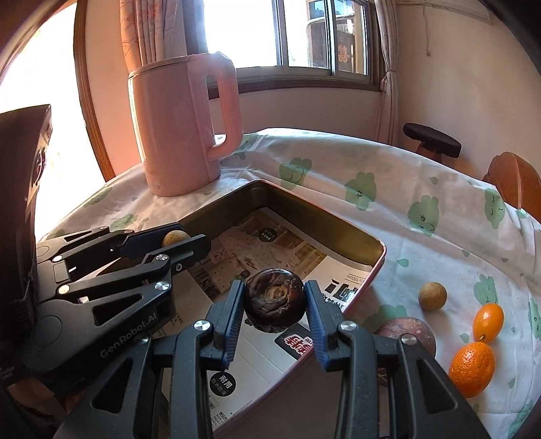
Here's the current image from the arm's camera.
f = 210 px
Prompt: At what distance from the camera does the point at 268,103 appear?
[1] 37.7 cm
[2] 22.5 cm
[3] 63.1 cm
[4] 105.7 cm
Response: [4] 105.7 cm

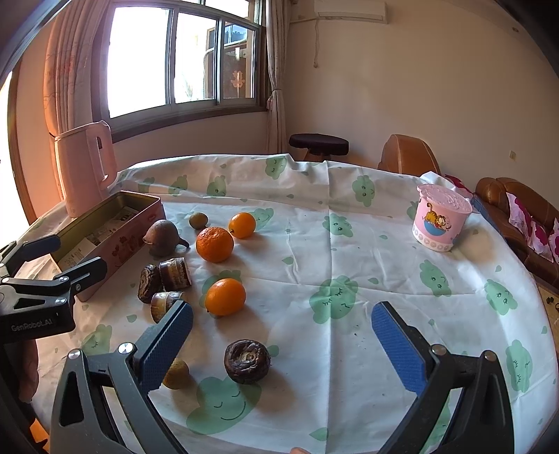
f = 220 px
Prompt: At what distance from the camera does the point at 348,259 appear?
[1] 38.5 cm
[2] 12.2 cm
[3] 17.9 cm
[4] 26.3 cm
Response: [4] 26.3 cm

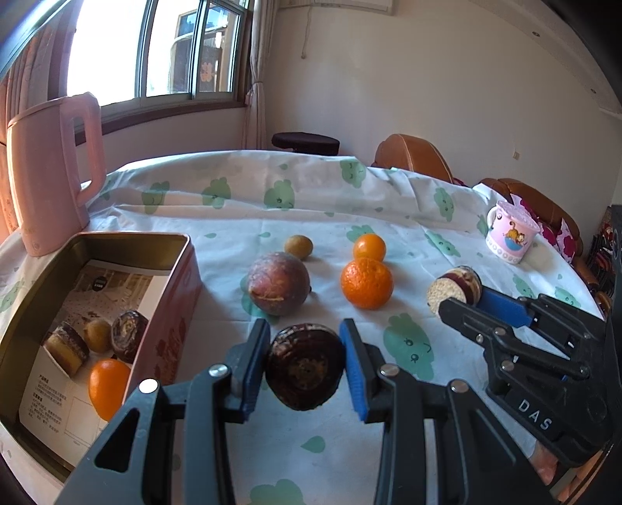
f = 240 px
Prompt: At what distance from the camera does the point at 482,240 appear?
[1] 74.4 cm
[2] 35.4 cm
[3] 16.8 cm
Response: [2] 35.4 cm

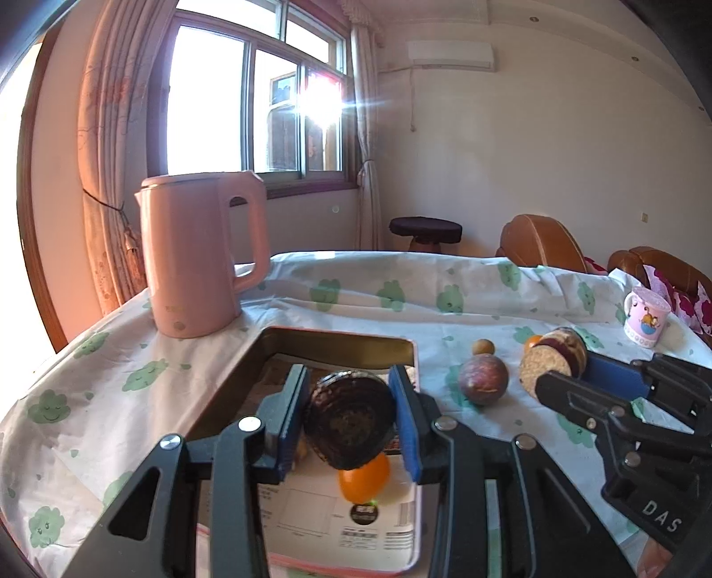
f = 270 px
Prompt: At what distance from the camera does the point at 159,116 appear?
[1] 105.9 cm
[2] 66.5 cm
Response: [2] 66.5 cm

